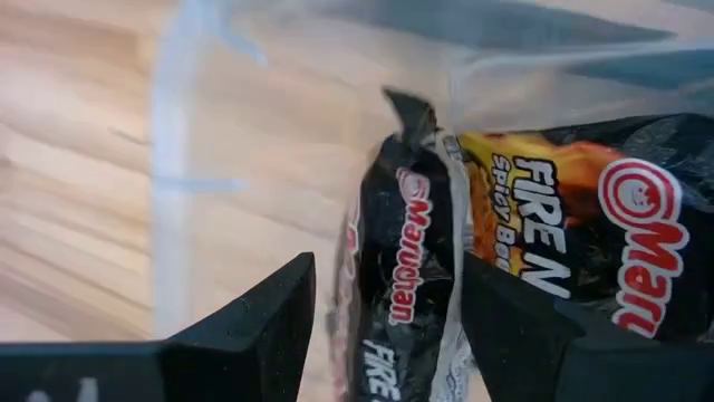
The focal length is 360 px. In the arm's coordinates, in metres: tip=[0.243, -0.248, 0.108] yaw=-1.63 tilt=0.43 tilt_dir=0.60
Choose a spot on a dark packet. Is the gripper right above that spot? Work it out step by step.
Dark packet: pixel (407, 268)
Spot straight below the gripper: (398, 256)
Error right in the image ≈ 0.003 m
Error up in the image ≈ -0.004 m
Image right, in the arm's axes = (cos(yaw), sin(yaw)) = (cos(-1.63), sin(-1.63)) = (-0.059, -0.998)
Image up, in the arm's axes = (-sin(yaw), cos(yaw)) = (0.998, -0.059)
Move = error right * image right + error up * image up = 0.003 * (-0.059, -0.998) + (-0.004) * (0.998, -0.059) = (-0.004, -0.003) m
New position = tip + move = (0.243, -0.248) + (-0.004, -0.003) = (0.239, -0.251) m
Distance to move = sqrt((-0.004)^2 + (-0.003)^2) = 0.005 m
Lined up (within 0.02 m)? 0.005 < 0.02, so yes
